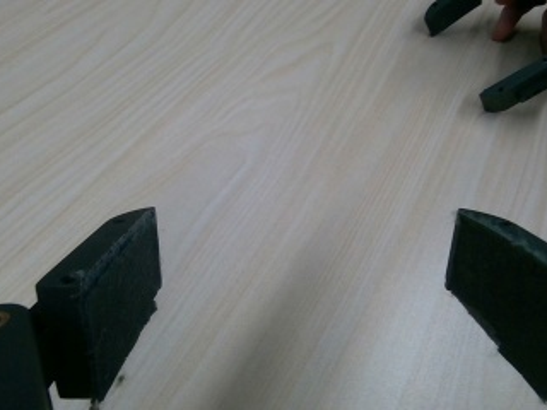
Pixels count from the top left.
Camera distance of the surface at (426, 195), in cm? 21.4 cm.
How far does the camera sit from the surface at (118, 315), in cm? 7.5 cm.
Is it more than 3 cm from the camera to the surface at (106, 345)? Yes.
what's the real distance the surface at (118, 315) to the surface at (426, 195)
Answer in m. 0.186 m.
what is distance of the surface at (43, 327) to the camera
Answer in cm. 6.4 cm.
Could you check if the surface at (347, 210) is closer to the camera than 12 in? Yes.
